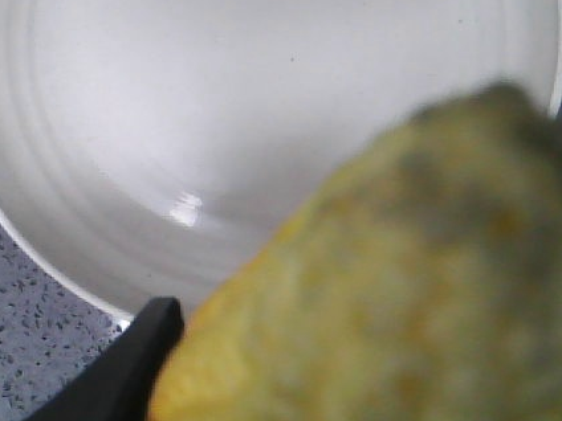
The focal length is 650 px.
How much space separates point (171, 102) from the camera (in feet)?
0.72

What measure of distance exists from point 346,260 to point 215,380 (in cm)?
2.5

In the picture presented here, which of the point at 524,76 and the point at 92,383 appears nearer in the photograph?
the point at 92,383

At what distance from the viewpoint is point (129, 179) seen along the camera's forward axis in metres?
0.22

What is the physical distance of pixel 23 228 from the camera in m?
0.21

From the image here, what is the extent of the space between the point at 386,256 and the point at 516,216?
0.041ft

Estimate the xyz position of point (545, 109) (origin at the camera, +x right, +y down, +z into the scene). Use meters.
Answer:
(0.081, -0.031, 0.199)

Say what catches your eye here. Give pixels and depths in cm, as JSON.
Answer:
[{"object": "blurred cob", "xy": [389, 331], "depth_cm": 7.0}]

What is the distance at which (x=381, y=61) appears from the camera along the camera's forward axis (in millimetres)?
217

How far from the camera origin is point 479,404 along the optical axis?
7.2 cm

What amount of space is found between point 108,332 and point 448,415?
0.18 meters

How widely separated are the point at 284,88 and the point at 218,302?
13.9cm

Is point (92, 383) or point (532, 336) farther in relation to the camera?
point (92, 383)

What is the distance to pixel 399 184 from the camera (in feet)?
0.21

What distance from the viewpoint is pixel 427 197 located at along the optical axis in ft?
0.20

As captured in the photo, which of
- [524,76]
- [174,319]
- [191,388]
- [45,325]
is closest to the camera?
[191,388]

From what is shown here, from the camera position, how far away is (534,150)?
0.202 feet

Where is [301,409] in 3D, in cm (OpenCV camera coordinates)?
(0.2, 2.0, 6.8)
